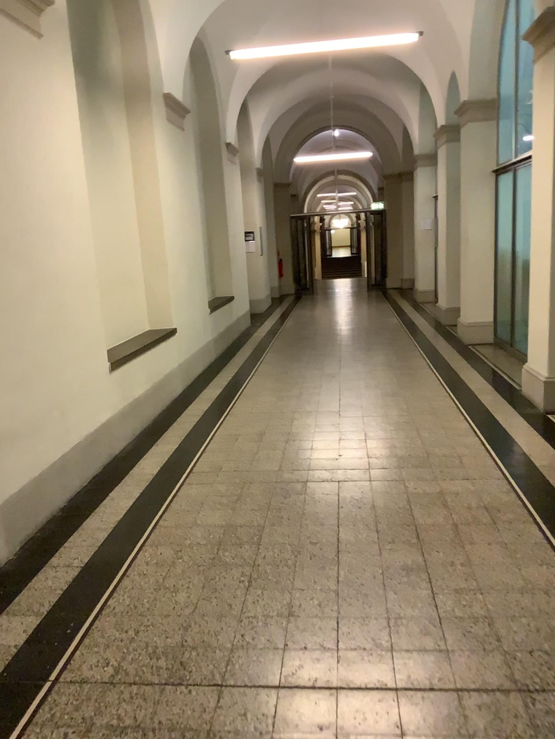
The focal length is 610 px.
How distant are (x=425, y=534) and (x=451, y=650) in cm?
89

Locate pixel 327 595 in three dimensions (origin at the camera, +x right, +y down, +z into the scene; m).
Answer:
(0.21, 0.97, 2.65)

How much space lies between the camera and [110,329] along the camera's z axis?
4749 mm

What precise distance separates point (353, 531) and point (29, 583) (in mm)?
1596

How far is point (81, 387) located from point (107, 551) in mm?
1362

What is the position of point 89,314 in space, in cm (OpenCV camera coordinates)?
(-133, -39, 433)

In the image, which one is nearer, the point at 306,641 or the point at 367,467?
the point at 306,641

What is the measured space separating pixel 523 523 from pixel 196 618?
1.73 metres

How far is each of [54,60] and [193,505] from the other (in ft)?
9.68

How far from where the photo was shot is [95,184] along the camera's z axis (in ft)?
15.2

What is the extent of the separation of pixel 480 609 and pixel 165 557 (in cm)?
148

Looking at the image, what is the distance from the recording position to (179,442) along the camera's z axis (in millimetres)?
4796

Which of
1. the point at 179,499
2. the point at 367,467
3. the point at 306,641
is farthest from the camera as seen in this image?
the point at 367,467

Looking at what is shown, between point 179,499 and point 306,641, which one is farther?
point 179,499

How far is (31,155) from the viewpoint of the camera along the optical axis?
3.52m

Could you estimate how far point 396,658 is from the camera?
7.33 ft

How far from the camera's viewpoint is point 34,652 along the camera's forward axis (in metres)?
2.37

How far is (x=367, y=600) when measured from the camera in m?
2.59

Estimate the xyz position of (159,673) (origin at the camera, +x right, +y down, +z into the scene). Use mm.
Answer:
(-429, 1101, 2239)

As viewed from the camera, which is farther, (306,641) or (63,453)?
(63,453)

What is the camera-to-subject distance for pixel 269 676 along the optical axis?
2192 millimetres

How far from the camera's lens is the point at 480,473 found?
3.82m

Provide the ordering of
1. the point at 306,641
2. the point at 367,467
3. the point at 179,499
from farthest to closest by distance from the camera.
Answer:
the point at 367,467, the point at 179,499, the point at 306,641
